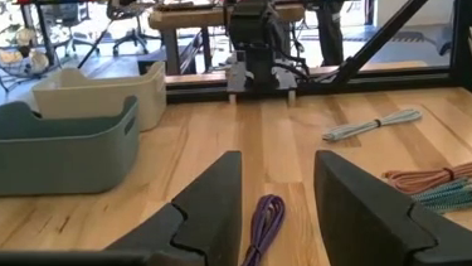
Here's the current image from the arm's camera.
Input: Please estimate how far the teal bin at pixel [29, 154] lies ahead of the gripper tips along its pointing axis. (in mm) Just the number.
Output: 305
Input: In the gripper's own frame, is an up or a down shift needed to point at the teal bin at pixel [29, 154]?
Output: down
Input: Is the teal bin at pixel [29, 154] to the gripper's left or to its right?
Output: left
